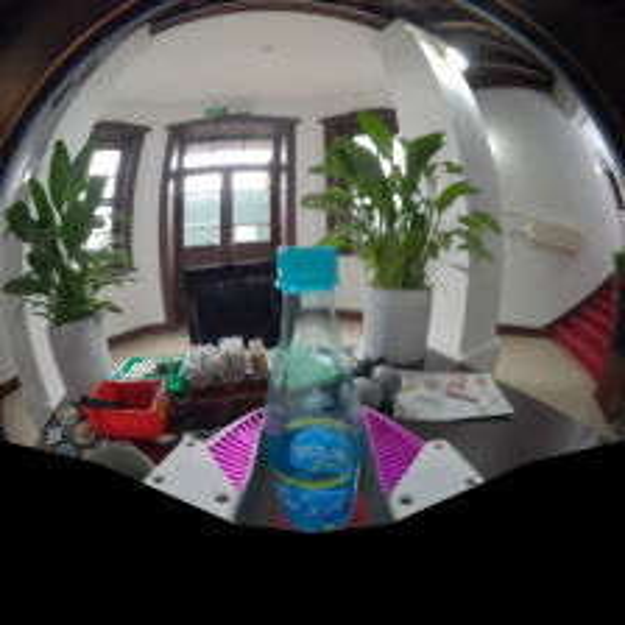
I need to know: is the surface at (132, 291) nearer the camera than the surface at (232, 143) is? Reply YES or NO. Answer: YES
camera to the surface at (481, 364) longer than camera to the surface at (146, 143)? Reply YES or NO. Answer: NO
I'm trying to tell which is farther from the camera, the surface at (280, 514) or the surface at (403, 422). Answer in a sentence. Answer: That's the surface at (403, 422).
How much is the distance from the surface at (481, 364) to the surface at (347, 113)? Tell me briefly. Answer: Best guess: 4.27 m.
What depth would a depth sensor at the camera report for the surface at (347, 113)? Tell me briefly. Answer: Roughly 3.14 m from the viewpoint.
